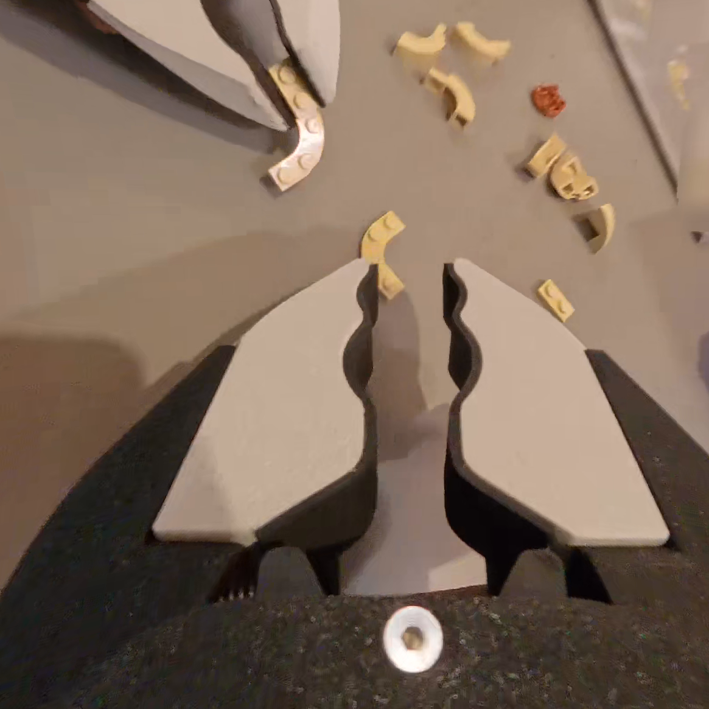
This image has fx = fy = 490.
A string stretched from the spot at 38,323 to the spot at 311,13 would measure 0.110 m.
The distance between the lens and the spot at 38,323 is 0.140 m.
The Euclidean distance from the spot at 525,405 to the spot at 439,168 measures 0.132 m.
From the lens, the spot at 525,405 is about 0.081 m away.
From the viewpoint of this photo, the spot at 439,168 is 0.184 m away.
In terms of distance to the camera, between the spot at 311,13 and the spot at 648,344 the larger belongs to the spot at 648,344.
